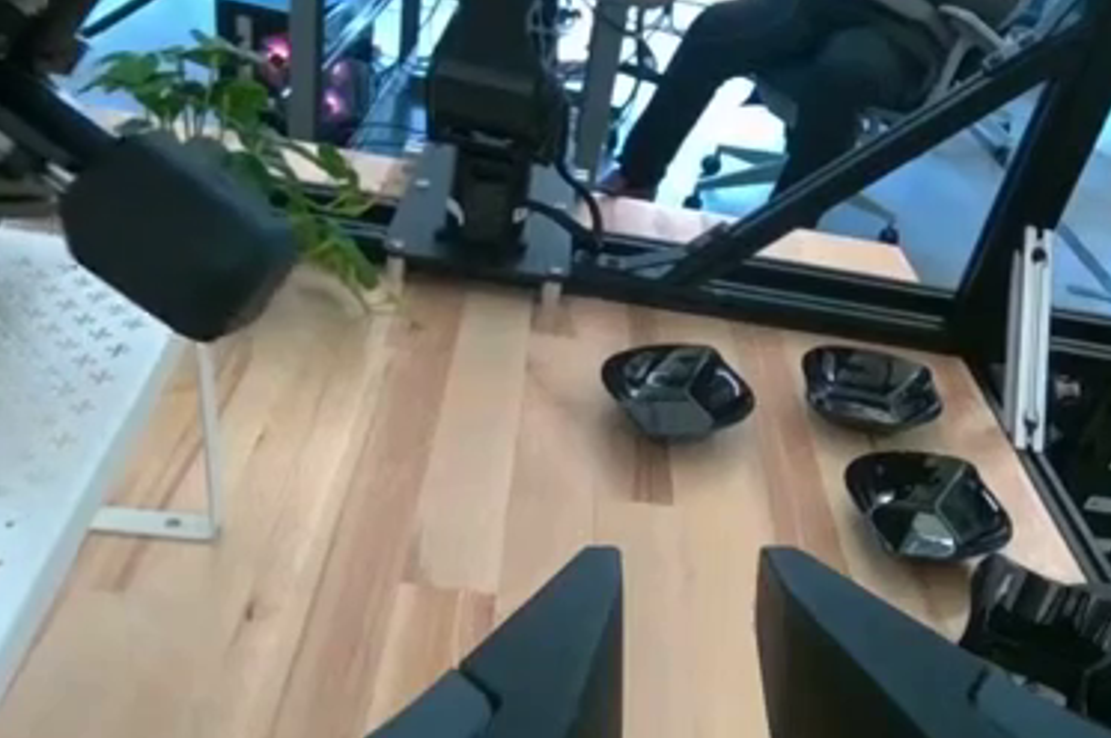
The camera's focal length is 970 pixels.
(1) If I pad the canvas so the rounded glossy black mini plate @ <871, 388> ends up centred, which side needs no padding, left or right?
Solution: Left
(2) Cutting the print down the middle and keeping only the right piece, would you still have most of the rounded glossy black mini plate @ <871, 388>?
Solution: Yes
